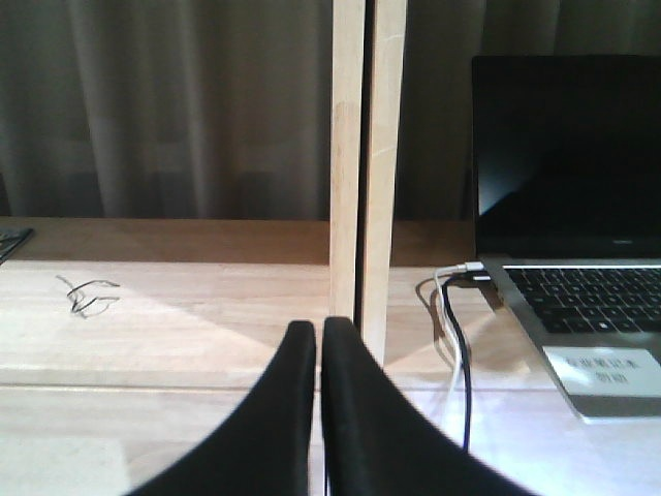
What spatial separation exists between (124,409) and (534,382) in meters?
0.33

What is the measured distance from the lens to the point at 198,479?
6.1 cm

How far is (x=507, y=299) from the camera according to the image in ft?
1.56

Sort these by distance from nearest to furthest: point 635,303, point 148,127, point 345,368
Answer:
point 345,368 < point 635,303 < point 148,127

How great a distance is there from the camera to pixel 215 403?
41.1 centimetres

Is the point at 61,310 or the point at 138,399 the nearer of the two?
the point at 138,399

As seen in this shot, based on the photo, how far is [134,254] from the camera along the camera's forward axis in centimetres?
58.4

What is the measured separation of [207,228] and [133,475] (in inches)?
11.82

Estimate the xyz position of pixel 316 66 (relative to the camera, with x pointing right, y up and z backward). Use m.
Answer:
(-0.003, 0.214, -0.681)

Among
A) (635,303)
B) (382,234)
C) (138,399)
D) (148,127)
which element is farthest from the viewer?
(148,127)

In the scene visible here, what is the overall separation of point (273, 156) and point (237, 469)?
2.230ft

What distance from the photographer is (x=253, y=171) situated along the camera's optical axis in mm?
736

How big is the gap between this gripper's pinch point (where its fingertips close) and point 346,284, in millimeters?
249

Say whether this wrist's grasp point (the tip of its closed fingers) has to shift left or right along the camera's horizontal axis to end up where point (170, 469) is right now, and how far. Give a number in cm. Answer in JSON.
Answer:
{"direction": "left", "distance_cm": 1.9}

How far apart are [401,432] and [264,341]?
0.37m

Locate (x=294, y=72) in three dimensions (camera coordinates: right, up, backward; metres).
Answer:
(-0.032, 0.207, -0.687)

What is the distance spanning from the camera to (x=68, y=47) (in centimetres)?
67.6

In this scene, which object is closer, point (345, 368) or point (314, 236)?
point (345, 368)

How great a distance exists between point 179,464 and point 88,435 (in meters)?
0.42

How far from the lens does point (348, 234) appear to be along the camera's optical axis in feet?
1.17

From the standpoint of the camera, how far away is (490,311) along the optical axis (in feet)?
1.57

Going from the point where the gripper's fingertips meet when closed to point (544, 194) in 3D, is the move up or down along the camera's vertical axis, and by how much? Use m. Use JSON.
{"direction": "up", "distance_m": 0.065}

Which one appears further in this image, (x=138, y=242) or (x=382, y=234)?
(x=138, y=242)

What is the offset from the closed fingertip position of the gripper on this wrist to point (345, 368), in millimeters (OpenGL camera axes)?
(5, 5, 29)

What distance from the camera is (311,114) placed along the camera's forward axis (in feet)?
2.31

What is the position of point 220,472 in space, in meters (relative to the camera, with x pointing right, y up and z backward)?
(-0.012, -0.030, -0.063)
